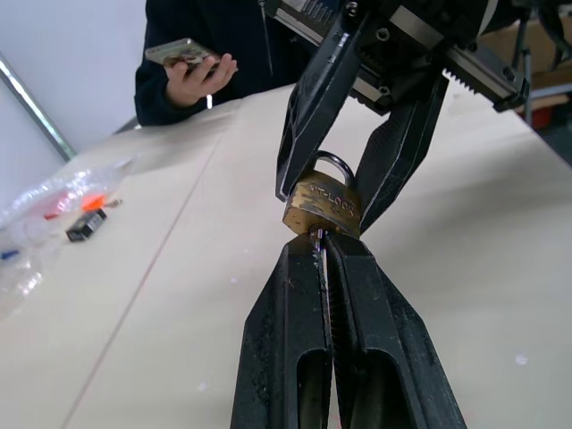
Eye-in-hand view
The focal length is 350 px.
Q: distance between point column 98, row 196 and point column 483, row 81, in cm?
about 52.6 centimetres
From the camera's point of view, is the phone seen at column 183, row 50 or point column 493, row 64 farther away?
the phone seen at column 183, row 50
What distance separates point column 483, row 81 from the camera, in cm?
about 14.0 centimetres
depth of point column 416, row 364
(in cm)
about 5.9 centimetres
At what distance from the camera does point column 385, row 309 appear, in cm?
about 6.5 centimetres
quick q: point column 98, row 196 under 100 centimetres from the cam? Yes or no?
yes
